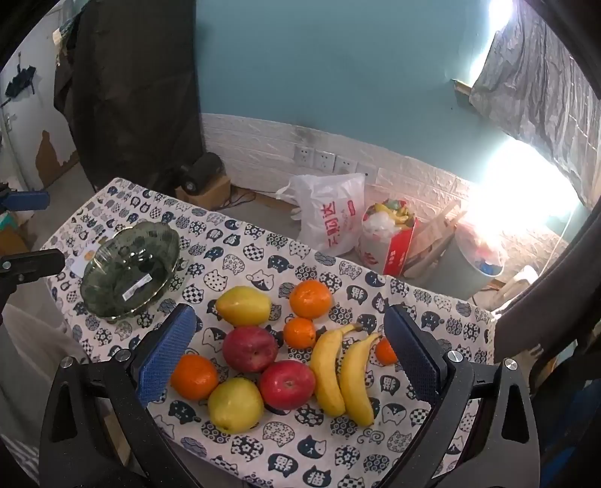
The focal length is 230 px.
- From pixel [483, 245], how far is pixel [484, 298]?
[a] 428 millimetres [b] 215 millimetres [c] 303 millimetres
- a
- From pixel [330, 404], how far is pixel [331, 368]?
[a] 81 millimetres [b] 179 millimetres [c] 120 millimetres [d] 54 millimetres
- d
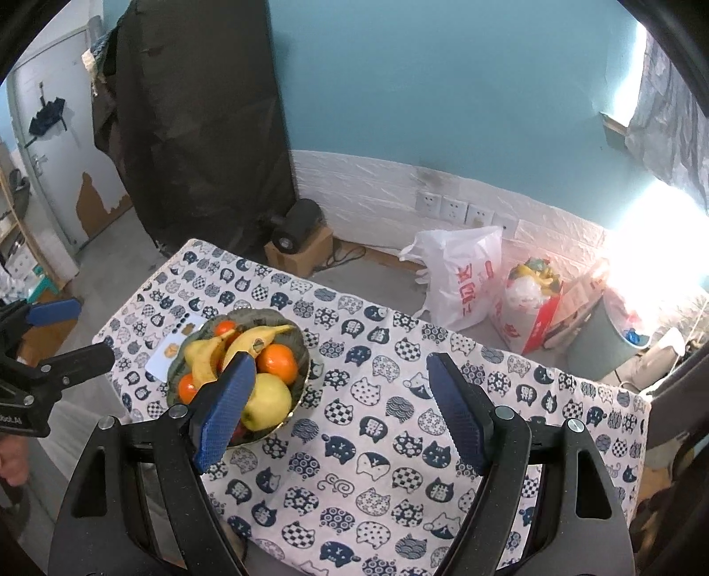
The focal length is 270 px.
- From pixel [116, 375], how far is pixel [348, 482]?
[a] 223 millimetres [b] 475 millimetres
- b
- From pixel [412, 270], how far is pixel [237, 218]?
[a] 356 millimetres [b] 669 millimetres
- b
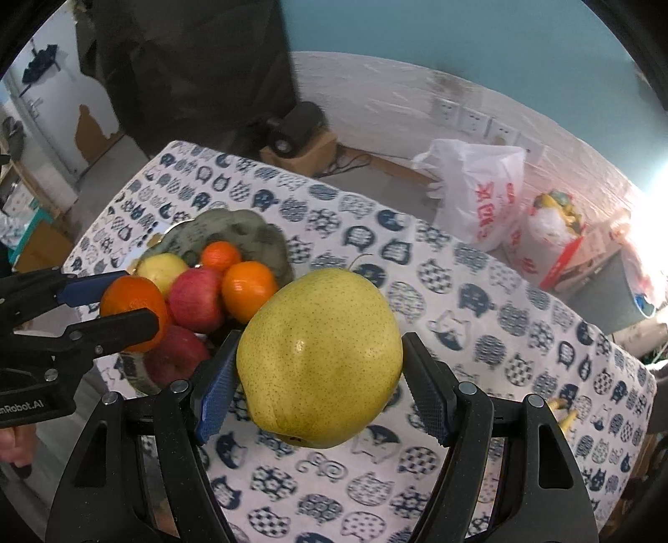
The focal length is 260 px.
- From pixel [173, 249], how far is pixel [264, 275]?
[a] 91 millimetres [b] 758 millimetres [c] 374 millimetres [d] 184 millimetres
- d
- From pixel [321, 206], how far is pixel [387, 240]?
[a] 95 millimetres [b] 134 millimetres [c] 269 millimetres [d] 190 millimetres
- a
